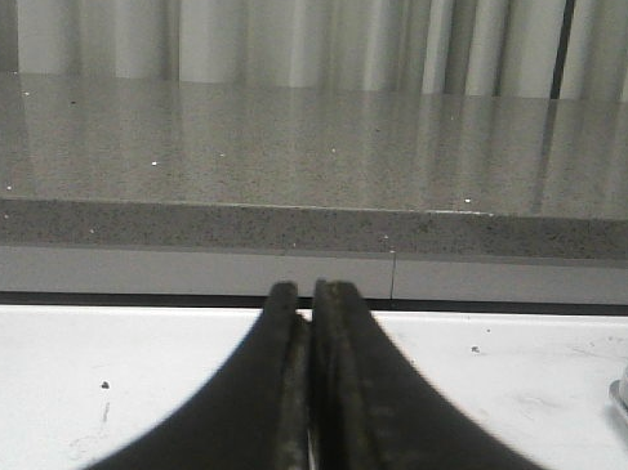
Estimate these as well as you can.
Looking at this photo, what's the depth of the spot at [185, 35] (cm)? around 107.0 cm
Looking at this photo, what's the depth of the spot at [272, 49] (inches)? around 43.9 in
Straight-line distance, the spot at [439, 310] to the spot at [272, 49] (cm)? around 69.5 cm
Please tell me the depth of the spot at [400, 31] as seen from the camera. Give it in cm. around 110.9 cm
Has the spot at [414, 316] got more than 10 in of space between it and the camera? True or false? true
